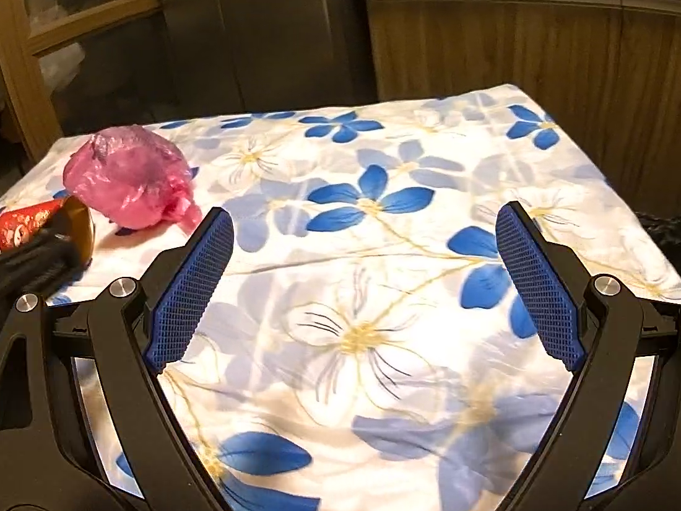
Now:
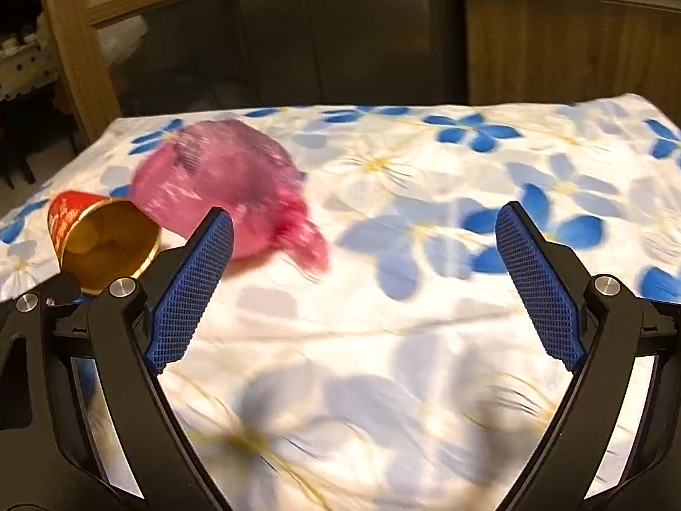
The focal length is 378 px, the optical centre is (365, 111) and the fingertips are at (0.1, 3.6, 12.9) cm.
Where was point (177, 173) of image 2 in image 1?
[94, 164]
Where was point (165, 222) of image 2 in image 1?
[89, 202]
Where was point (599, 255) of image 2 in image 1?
[416, 219]
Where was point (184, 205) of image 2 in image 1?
[100, 187]
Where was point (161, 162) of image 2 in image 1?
[83, 157]
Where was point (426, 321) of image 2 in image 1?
[266, 265]
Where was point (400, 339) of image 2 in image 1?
[245, 277]
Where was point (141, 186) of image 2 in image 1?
[69, 175]
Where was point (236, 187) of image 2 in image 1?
[137, 174]
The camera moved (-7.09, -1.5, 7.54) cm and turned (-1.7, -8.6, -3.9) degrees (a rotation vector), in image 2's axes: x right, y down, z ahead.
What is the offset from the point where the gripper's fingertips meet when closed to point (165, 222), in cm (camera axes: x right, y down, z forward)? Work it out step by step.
In image 1: (89, 202)
Lens distortion: too large to triangulate
Depth by eye ≈ 19.1 cm
Right of the camera ≈ -11.6 cm
Down from the camera ≈ 6.5 cm
From the fingertips = (right, down, depth) − fingertips = (-11.6, 6.5, 19.1) − (0.1, 3.6, 12.9) = (-11.7, 2.9, 6.2) cm
If I closed now, would that point be between the fingertips? no
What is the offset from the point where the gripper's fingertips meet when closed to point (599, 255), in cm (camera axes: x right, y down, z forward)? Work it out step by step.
In image 1: (416, 219)
Lens distortion: too large to triangulate
Depth by eye ≈ 19.2 cm
Right of the camera ≈ 14.8 cm
Down from the camera ≈ 9.1 cm
From the fingertips = (right, down, depth) − fingertips = (14.8, 9.1, 19.2) − (0.1, 3.6, 12.9) = (14.7, 5.5, 6.3) cm
If I closed now, would that point be between the fingertips? no
